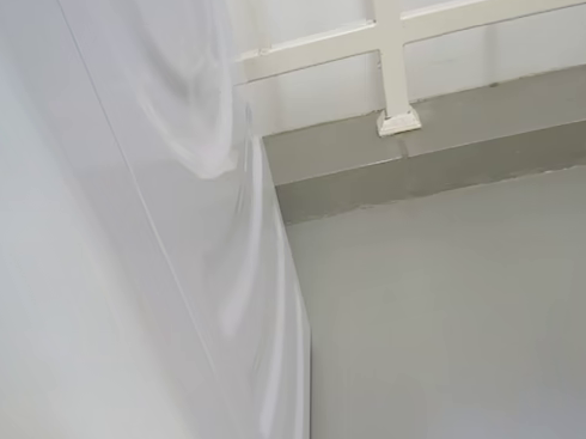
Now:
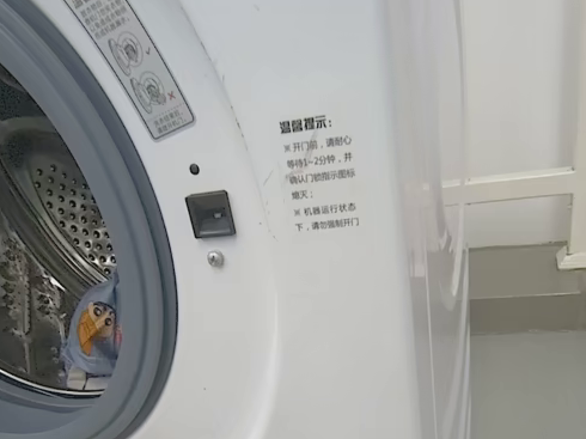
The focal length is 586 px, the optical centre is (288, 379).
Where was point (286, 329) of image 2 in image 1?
out of view
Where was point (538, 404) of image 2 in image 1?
[377, 279]
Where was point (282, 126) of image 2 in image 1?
out of view
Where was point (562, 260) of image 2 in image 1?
[382, 126]
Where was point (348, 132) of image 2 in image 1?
out of view
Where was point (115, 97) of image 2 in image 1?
out of view
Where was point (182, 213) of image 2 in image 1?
out of view
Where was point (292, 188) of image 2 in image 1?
out of view
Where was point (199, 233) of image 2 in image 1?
out of view
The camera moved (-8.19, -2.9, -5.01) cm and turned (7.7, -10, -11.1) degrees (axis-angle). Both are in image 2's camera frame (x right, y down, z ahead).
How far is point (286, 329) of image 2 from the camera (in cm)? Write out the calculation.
Match in image 1: out of view, so can't triangulate
Depth by eye ~ 28.3 cm
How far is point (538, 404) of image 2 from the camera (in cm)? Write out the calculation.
Match in image 1: (377, 279)
Lens distortion: small
With the camera's turn undone = (377, 279) rotated by (-7.7, 10, 11.1) degrees = (494, 385)
Parallax in x = 494 - 538 = -44 px
Pixels from centre = 494 - 288 = 206 px
Depth = (focal length * move right - pixels from centre * move ahead) / parallax = (586 * (-8.19) - 206 * (-5.01)) / (-44) = (-4799.34 - (-1032.06)) / (-44) = -3767.28 / (-44) = 85.6 cm
